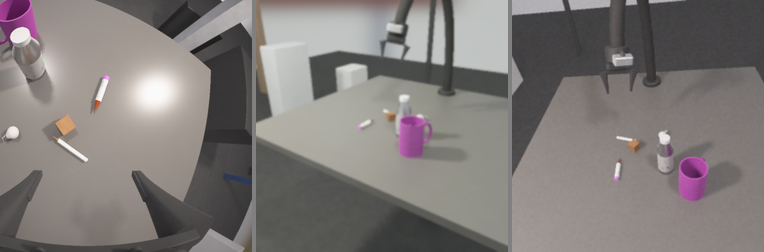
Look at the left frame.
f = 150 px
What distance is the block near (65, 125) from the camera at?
~11.2 in
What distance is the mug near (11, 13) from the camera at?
~8.2 in
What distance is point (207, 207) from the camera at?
~71.3 in
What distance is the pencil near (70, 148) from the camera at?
~12.2 in
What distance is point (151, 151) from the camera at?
~15.8 in
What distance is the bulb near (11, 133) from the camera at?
~9.6 in
